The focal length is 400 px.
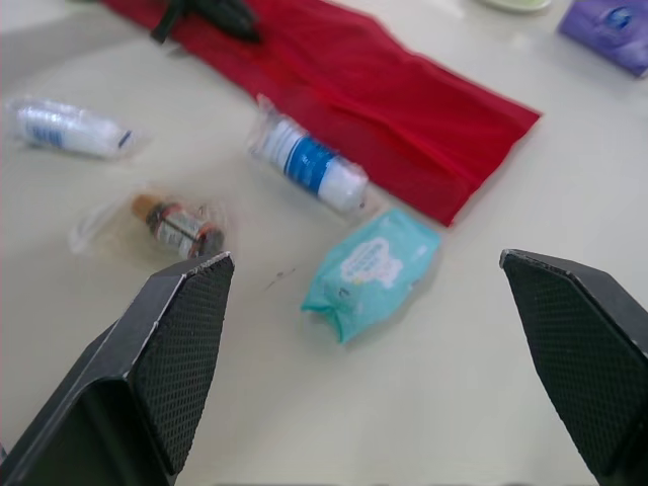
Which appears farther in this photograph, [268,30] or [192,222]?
[268,30]

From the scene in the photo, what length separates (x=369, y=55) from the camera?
0.395 m

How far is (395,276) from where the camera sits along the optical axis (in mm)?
236

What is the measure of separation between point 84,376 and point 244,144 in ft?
0.929

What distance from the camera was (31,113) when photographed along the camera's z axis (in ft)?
0.929

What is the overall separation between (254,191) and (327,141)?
76 mm

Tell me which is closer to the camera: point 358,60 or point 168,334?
point 168,334

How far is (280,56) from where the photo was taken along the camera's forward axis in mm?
376

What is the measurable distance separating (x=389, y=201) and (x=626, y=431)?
0.818ft

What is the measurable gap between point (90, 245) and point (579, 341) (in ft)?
0.860

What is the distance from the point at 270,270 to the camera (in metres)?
0.255

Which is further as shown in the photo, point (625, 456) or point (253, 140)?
point (253, 140)

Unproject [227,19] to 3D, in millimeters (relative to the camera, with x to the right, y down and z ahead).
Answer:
(-93, -211, 369)

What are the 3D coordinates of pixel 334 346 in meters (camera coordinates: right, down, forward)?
(0.005, 0.059, 0.230)

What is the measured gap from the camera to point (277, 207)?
0.288m

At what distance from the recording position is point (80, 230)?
9.94 inches

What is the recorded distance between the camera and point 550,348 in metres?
0.081

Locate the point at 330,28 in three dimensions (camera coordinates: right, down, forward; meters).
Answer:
(0.005, -0.220, 0.401)

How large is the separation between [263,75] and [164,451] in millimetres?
353

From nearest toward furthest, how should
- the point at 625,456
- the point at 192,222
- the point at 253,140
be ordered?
1. the point at 625,456
2. the point at 192,222
3. the point at 253,140

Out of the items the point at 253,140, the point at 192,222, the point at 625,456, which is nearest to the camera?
the point at 625,456

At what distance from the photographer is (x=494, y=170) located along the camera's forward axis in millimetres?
327

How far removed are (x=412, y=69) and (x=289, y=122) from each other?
0.167 m
